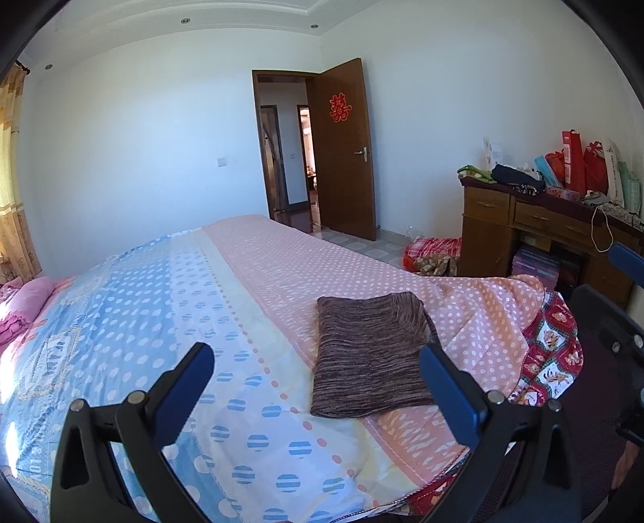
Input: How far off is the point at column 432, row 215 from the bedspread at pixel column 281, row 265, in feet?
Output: The bedspread at pixel column 281, row 265 and the point at column 432, row 215 sit about 5.6 ft from each other.
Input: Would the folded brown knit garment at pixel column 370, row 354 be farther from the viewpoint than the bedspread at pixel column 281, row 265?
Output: no
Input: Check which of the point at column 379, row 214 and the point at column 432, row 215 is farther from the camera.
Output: Checking the point at column 379, row 214 against the point at column 432, row 215, the farther from the camera turns out to be the point at column 379, row 214.
